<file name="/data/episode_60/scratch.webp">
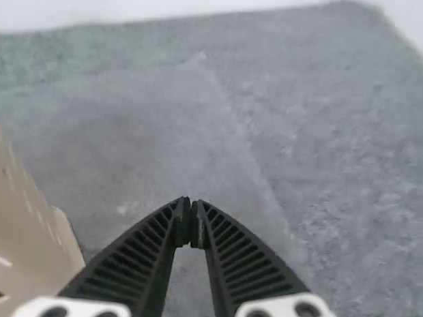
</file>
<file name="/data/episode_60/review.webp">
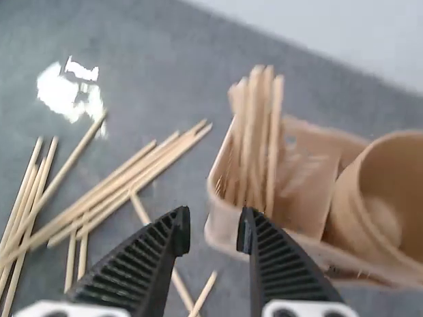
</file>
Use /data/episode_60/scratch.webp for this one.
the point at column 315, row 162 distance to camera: 11.1 in
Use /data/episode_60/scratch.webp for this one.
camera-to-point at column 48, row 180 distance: 9.5 in
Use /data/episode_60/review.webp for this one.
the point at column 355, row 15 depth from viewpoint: 14.8 in
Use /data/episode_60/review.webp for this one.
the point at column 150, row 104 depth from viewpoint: 15.0 in
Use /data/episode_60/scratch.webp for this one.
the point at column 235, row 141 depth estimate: 11.2 in
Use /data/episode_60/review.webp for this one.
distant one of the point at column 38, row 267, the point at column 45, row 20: The point at column 45, row 20
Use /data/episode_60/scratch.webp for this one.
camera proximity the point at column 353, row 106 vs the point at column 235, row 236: The point at column 235, row 236
